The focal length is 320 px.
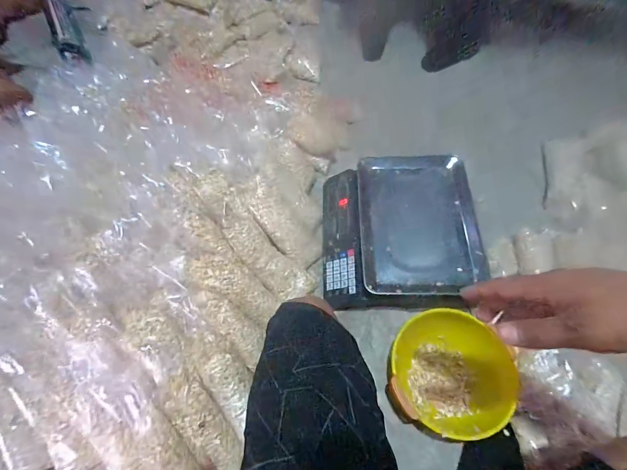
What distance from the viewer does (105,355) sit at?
0.533m

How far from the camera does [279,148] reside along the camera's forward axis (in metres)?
0.793

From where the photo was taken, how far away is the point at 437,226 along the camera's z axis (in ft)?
2.267

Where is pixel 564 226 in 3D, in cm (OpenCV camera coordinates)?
(58.9, -1.9, 74.2)

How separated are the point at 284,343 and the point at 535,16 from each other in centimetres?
108.3

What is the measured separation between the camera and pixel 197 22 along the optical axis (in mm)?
1073

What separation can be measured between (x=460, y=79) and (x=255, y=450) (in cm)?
120.5

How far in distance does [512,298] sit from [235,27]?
4.096 feet

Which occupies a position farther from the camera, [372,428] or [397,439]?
[397,439]

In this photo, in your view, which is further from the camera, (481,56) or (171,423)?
(481,56)

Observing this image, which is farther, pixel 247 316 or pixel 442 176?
pixel 442 176

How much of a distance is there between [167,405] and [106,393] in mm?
97

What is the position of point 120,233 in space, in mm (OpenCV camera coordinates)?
(-360, -3, 590)

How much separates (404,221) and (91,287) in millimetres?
628

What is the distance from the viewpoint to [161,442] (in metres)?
0.508

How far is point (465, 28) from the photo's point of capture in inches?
39.92

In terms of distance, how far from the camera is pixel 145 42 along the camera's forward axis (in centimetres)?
100.2

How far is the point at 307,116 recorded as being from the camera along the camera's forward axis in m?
0.841

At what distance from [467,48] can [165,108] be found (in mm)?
960

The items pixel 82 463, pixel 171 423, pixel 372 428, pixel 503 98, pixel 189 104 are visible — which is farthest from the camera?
pixel 503 98

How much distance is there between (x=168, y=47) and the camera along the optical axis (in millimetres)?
981

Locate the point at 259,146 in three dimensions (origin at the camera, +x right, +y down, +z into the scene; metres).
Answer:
(-0.133, -0.220, 0.781)

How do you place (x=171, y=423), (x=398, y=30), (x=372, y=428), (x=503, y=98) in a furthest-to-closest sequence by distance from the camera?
(x=398, y=30)
(x=503, y=98)
(x=171, y=423)
(x=372, y=428)
